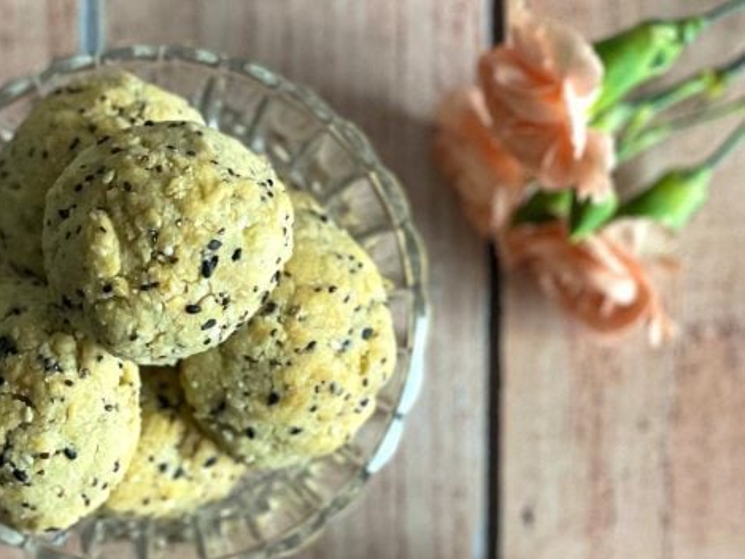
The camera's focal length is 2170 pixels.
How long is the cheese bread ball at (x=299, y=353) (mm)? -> 50 millimeters
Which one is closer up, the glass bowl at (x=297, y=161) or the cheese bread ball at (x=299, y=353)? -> the cheese bread ball
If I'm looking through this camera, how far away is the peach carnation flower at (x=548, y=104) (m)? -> 0.507 meters
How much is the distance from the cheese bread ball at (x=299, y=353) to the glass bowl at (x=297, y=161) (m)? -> 0.087 meters
